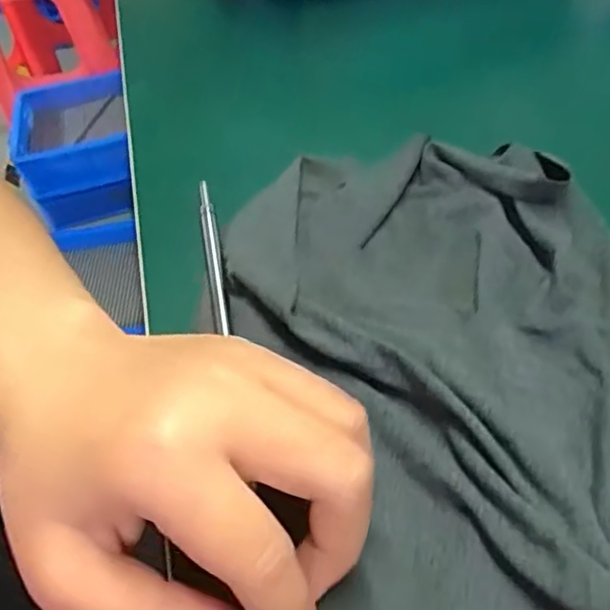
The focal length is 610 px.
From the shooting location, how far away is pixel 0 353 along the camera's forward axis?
8.00 inches

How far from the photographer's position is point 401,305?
255 mm

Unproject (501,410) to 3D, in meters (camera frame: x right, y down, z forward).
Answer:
(0.068, 0.035, 0.208)

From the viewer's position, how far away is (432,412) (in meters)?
0.23

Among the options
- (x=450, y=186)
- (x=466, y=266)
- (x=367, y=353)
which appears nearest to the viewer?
(x=367, y=353)

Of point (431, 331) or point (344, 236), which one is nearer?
point (431, 331)

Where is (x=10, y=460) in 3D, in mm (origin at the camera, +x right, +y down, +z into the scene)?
(-85, 44, 185)

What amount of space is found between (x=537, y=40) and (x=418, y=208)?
0.40 meters

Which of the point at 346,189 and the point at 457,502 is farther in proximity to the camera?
the point at 346,189

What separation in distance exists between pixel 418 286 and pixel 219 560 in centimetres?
14.3

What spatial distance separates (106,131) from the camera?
1.24m

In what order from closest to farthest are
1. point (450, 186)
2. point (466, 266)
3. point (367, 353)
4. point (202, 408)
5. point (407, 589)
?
point (202, 408)
point (407, 589)
point (367, 353)
point (466, 266)
point (450, 186)

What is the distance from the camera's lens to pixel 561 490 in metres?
0.19

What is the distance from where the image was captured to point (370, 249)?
274mm

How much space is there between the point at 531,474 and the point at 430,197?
0.15 m

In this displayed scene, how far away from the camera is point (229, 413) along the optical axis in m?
0.17

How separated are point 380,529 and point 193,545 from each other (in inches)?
2.67

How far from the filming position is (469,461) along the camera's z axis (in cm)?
20.3

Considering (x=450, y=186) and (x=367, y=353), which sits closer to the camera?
(x=367, y=353)

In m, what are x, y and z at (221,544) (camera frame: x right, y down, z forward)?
(-0.020, 0.058, 0.157)

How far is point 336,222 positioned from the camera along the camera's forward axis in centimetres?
27.9

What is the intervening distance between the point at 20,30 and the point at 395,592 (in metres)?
1.67
